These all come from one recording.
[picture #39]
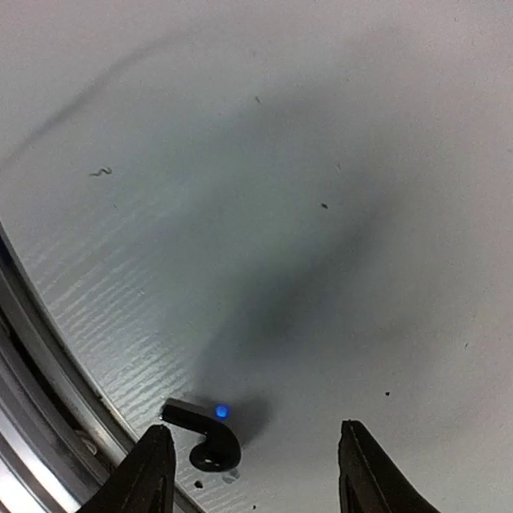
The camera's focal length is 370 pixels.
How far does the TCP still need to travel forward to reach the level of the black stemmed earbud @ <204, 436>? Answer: 1.7 cm ahead.
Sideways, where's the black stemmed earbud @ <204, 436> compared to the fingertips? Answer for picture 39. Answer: Probably 1.8 cm left.
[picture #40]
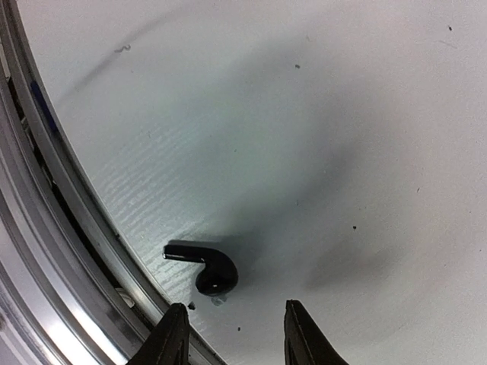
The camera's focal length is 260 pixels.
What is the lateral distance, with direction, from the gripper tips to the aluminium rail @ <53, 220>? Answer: Approximately 9.2 cm left.
